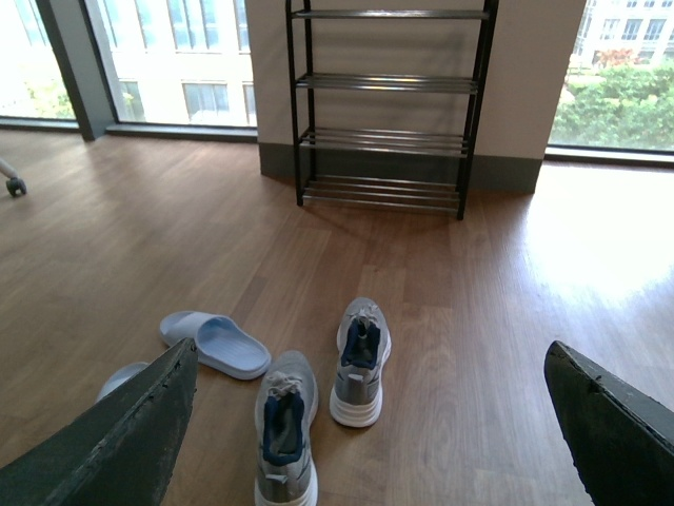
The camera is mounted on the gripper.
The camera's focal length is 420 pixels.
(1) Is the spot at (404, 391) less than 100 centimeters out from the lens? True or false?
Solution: true
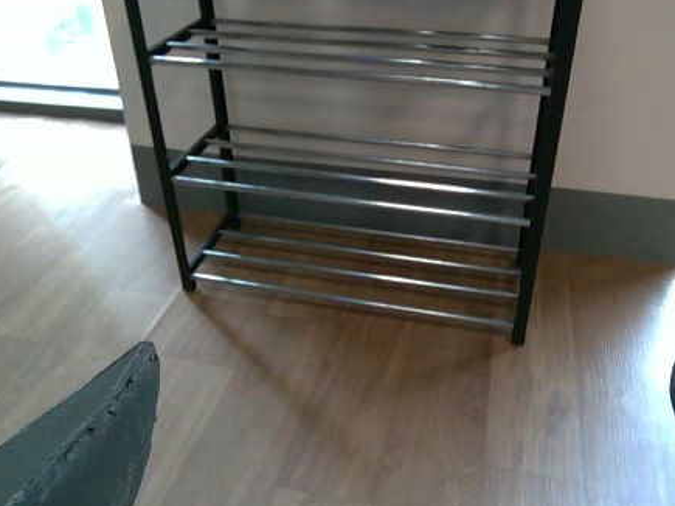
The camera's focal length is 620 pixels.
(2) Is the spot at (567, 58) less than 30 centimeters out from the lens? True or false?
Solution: false
